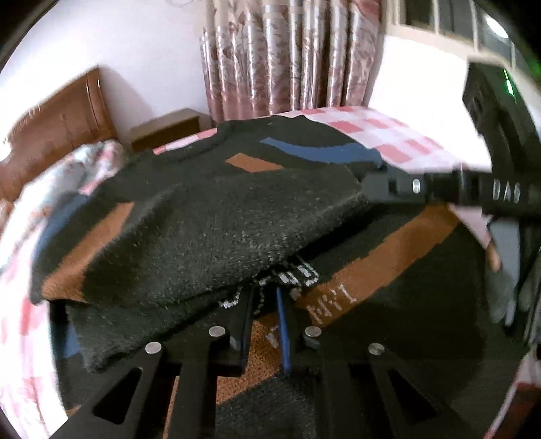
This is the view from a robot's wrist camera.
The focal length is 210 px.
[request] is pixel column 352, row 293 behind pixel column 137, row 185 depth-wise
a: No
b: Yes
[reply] a
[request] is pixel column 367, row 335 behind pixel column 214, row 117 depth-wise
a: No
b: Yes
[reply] a
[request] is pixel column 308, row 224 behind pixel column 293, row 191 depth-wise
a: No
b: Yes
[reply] a
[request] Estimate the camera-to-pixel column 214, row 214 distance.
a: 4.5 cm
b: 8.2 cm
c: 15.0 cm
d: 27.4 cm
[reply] c
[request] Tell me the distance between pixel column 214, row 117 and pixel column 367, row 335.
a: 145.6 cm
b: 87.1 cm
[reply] a
